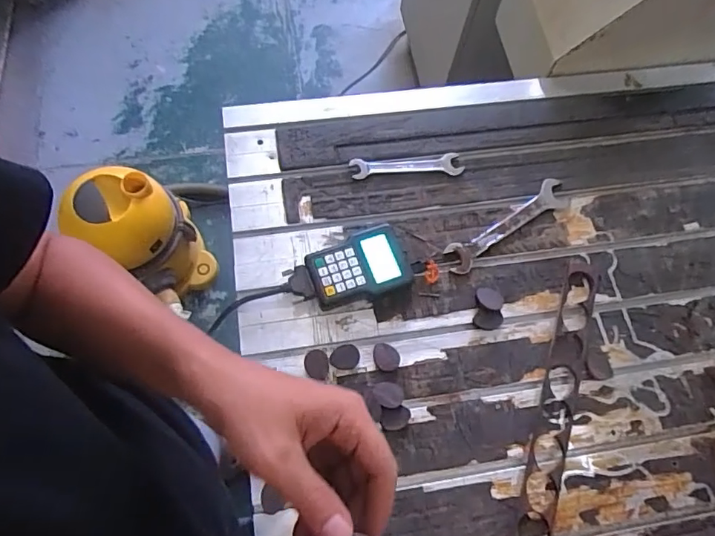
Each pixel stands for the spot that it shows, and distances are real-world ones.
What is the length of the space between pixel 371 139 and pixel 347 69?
1180mm

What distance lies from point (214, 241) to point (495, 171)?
989mm

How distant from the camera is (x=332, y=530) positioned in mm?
258

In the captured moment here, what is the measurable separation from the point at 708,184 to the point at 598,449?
0.523 m

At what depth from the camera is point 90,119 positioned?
1767 millimetres

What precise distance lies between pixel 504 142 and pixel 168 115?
132.2 cm

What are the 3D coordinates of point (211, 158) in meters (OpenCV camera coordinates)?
(-0.492, -0.370, 1.705)

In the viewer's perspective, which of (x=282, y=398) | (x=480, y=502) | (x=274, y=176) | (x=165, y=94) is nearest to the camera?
(x=282, y=398)

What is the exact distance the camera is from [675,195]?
34.64 inches

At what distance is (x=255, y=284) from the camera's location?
2.548ft

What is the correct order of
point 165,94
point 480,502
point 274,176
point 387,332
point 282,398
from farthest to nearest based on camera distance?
point 165,94 > point 274,176 > point 387,332 > point 480,502 > point 282,398

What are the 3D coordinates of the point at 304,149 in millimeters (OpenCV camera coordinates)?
(-92, -203, 863)

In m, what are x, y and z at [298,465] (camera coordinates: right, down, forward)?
(-0.031, 0.106, 0.270)

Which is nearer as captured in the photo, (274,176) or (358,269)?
(358,269)

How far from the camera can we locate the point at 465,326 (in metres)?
0.769

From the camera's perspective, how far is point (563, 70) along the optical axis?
946 millimetres

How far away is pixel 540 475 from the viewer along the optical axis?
27.39 inches

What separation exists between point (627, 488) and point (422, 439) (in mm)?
290

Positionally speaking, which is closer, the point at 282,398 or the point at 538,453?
the point at 282,398

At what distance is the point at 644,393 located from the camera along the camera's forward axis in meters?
0.747

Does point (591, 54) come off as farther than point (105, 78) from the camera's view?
No

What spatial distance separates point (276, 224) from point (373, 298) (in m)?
0.203

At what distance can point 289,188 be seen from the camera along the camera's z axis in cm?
84.5
